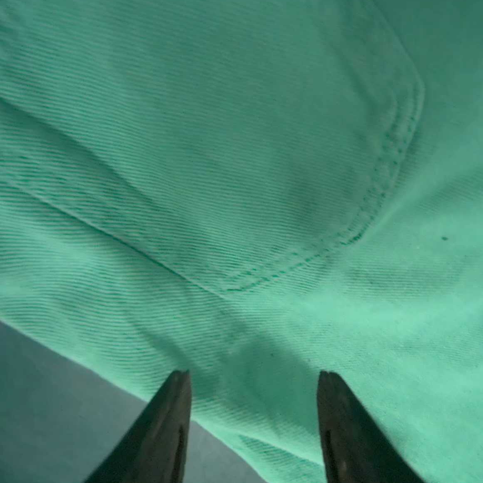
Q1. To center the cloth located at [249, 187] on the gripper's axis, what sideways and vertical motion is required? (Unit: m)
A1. The alignment correction needed for the cloth located at [249, 187] in the gripper frame is 0.003 m left and 0.053 m up.

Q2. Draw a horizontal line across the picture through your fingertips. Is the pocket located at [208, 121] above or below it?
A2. In the picture, the pocket located at [208, 121] is above the fingertips.

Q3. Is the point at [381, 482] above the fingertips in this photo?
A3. No.

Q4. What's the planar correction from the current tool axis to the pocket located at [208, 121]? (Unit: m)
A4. Move the gripper 0.018 m left and 0.076 m up.

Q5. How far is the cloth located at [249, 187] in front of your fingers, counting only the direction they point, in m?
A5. 0.046 m or so.

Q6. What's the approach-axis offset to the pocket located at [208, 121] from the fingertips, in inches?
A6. 1.9 in.

